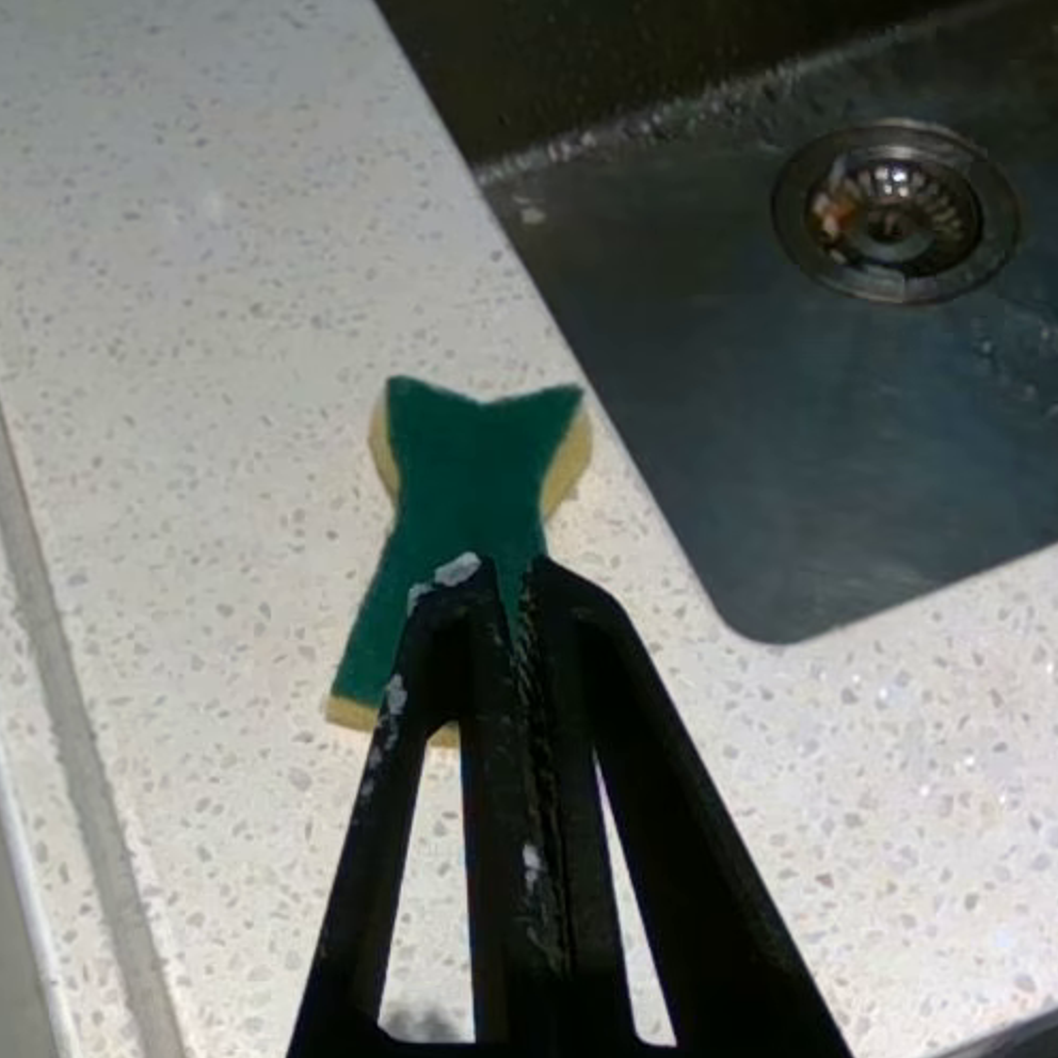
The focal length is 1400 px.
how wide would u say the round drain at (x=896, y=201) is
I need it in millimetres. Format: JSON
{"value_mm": 118}
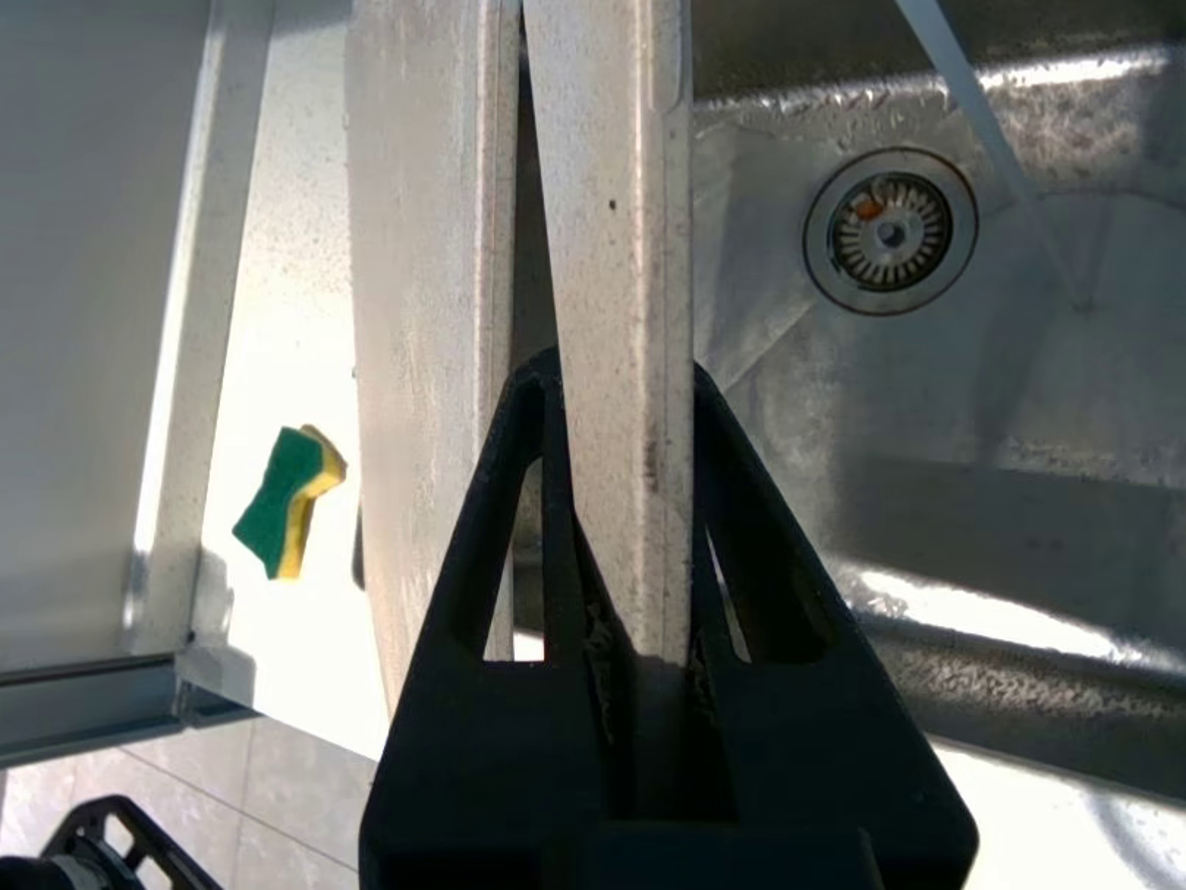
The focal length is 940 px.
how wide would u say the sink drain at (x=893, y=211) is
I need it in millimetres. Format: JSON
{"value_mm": 115}
